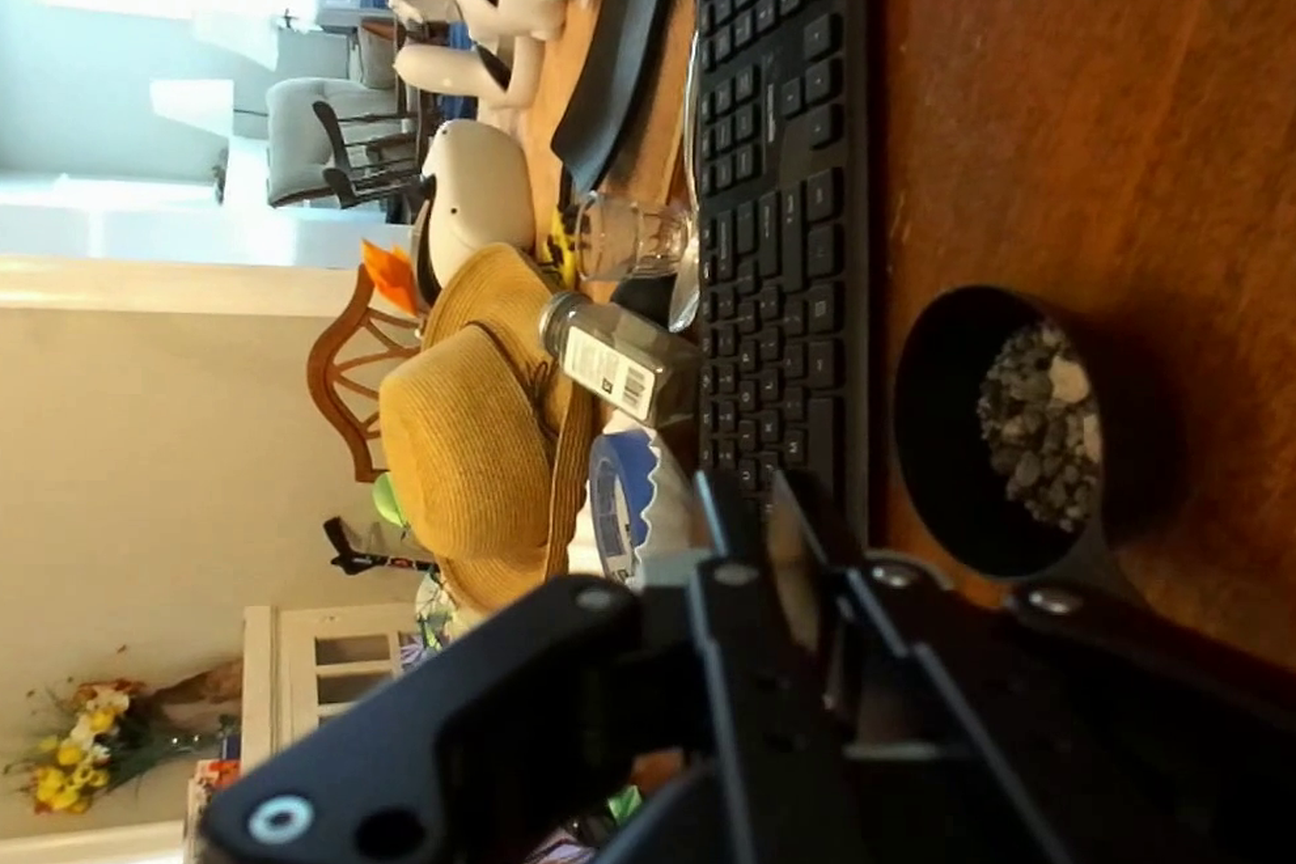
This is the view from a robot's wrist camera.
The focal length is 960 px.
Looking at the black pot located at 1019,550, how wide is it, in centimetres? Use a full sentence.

The estimated width of the black pot located at 1019,550 is 9 cm.

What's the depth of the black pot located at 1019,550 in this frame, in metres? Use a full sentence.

Looking through the camera, the black pot located at 1019,550 is about 0.29 m away.

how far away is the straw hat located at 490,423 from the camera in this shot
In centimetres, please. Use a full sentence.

Looking through the camera, the straw hat located at 490,423 is about 73 cm away.

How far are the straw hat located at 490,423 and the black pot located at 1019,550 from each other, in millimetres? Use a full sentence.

In the real scene, the straw hat located at 490,423 and the black pot located at 1019,550 are separated by 482 mm, point to point.

